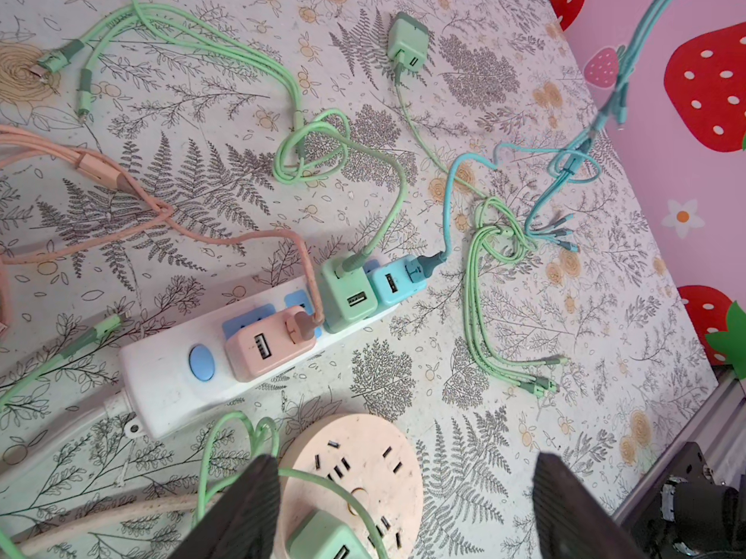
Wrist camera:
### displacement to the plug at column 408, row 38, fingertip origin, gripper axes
right by 0.2in, then up by 3.3in, then forward by 16.7in

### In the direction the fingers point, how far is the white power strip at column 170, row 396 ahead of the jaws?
4.1in

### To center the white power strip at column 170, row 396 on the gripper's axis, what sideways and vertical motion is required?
left by 5.1in, then down by 3.2in

